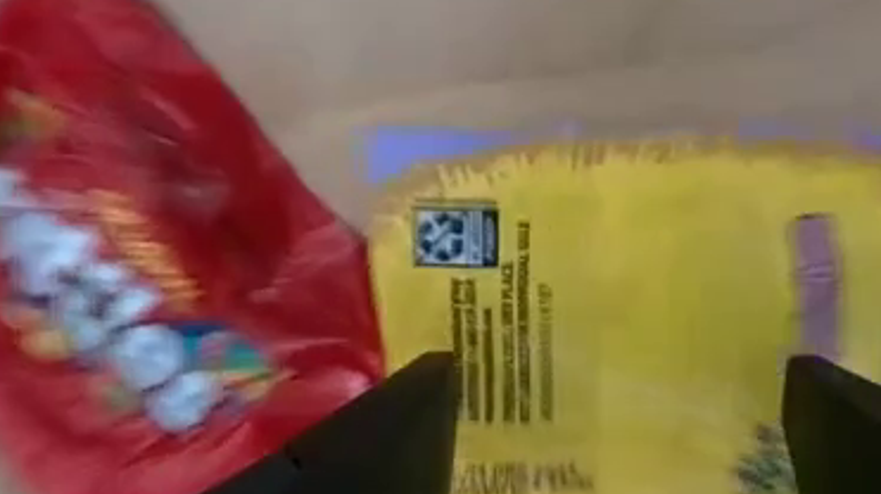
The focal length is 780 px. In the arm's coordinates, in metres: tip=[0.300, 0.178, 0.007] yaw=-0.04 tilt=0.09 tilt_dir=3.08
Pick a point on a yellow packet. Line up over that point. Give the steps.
Yellow packet: at (635, 371)
Where the gripper would land: (625, 341)
Offset right in the image ≈ 0.002 m
Offset up in the image ≈ -0.005 m
Image right, in the arm's axes = (cos(yaw), sin(yaw)) = (cos(-0.04), sin(-0.04)) = (0.999, -0.040)
Image up, in the arm's axes = (-sin(yaw), cos(yaw)) = (0.040, 0.999)
Move = offset right × image right + offset up × image up = 0.002 × (0.999, -0.040) + (-0.005) × (0.040, 0.999) = (0.002, -0.005) m
Target = tip + move = (0.300, 0.178) + (0.002, -0.005) = (0.302, 0.173) m
Distance to move = √(0.002² + (-0.005)²) = 0.005 m
Lined up already (within 0.02 m)? 0.005 < 0.02, so yes
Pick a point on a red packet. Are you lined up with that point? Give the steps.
Red packet: at (100, 326)
Where the gripper would land: (625, 341)
Offset right in the image ≈ -0.078 m
Offset up in the image ≈ 0.004 m
Image right, in the arm's axes = (cos(yaw), sin(yaw)) = (cos(-0.04), sin(-0.04)) = (0.999, -0.040)
Image up, in the arm's axes = (-sin(yaw), cos(yaw)) = (0.040, 0.999)
Move = offset right × image right + offset up × image up = -0.078 × (0.999, -0.040) + 0.004 × (0.040, 0.999) = (-0.078, 0.007) m
Target = tip + move = (0.300, 0.178) + (-0.078, 0.007) = (0.222, 0.185) m
Distance to move = √((-0.078)² + 0.007²) = 0.078 m
Lined up (within 0.02 m)? 0.078 ≥ 0.02, so no
